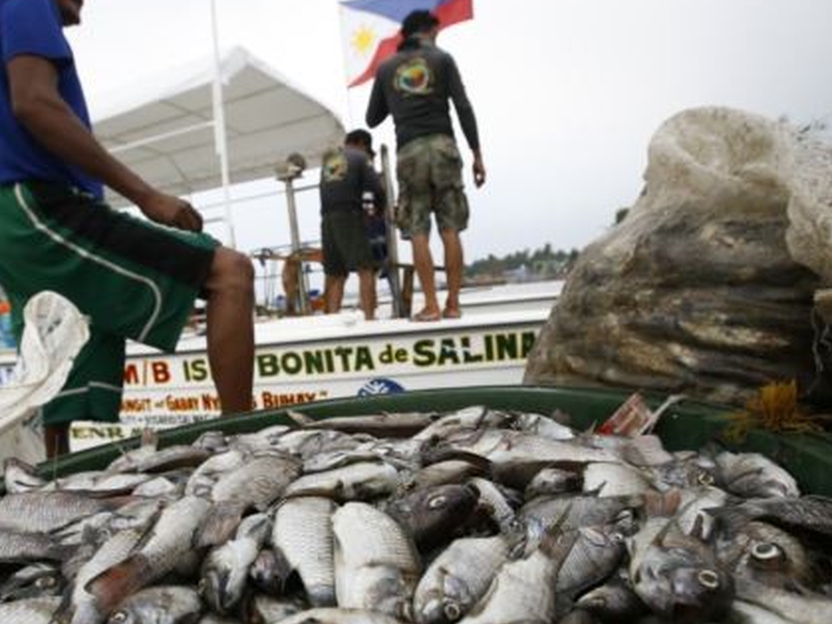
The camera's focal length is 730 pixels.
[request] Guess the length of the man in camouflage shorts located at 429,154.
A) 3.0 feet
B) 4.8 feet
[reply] B)
